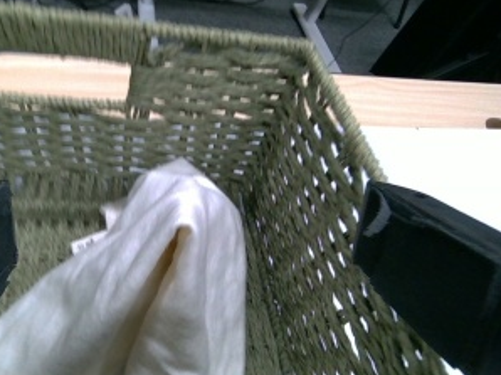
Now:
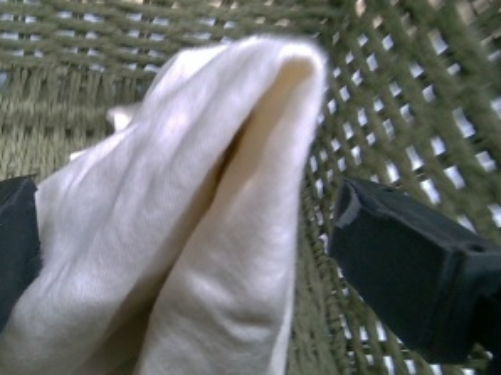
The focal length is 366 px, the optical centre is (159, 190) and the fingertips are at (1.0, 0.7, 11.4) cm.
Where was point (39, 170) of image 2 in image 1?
[47, 256]
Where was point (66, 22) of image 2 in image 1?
[68, 143]
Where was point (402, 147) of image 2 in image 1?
[326, 223]
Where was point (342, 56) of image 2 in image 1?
[275, 162]
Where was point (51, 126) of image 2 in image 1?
[56, 219]
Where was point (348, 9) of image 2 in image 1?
[276, 129]
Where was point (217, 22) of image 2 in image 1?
[181, 139]
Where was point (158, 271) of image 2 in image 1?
[127, 337]
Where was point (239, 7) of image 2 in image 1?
[196, 129]
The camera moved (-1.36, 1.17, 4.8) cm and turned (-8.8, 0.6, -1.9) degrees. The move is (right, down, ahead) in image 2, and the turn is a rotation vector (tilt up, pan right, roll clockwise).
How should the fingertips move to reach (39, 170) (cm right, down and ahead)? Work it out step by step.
Same point in image 1: (47, 256)
Lens distortion: small
With the camera's turn undone = (47, 256) rotated by (8.8, -0.6, 1.9) degrees = (43, 195)
Parallax in y = 195 − 170 = 25 px
Pixels from centre = 195 − 190 = 5 px
Depth = (focal length × move down − pixels from centre × move ahead) ÷ parallax = (366 × 1.17 − 5 × 4.8) ÷ 25 = (428.22 − 24) ÷ 25 = 404.22 ÷ 25 = 16.2 cm
Right of the camera = (x − centre x) × depth ÷ focal length = (39 − 159) × 16.2 ÷ 366 = -5.3 cm
Down from the camera = (y − centre y) × depth ÷ focal length = (170 − 190) × 16.2 ÷ 366 = -0.9 cm
Offset = (right, down, depth) − fingertips = (-5.3, -0.9, 16.2) − (1.0, 0.7, 11.4) = (-6.3, -1.6, 4.8) cm
Would closing now pinch that exact spot? no
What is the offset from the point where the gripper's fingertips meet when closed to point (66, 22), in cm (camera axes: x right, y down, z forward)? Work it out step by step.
Same point in image 1: (68, 143)
Lens distortion: small
With the camera's turn undone = (68, 143) rotated by (8.8, -0.6, 1.9) degrees = (63, 81)
Parallax in y = 81 − 22 = 59 px
Pixels from centre = 81 − 190 = -109 px
Depth = (focal length × move down − pixels from centre × move ahead) ÷ parallax = (366 × 1.17 − (-109) × 4.8) ÷ 59 = (428.22 − (-523.2)) ÷ 59 = 951.42 ÷ 59 = 16.1 cm
Right of the camera = (x − centre x) × depth ÷ focal length = (66 − 159) × 16.1 ÷ 366 = -4.1 cm
Down from the camera = (y − centre y) × depth ÷ focal length = (22 − 190) × 16.1 ÷ 366 = -7.4 cm
Offset = (right, down, depth) − fingertips = (-4.1, -7.4, 16.1) − (1.0, 0.7, 11.4) = (-5.1, -8.1, 4.7) cm
Would closing now pinch that exact spot? no
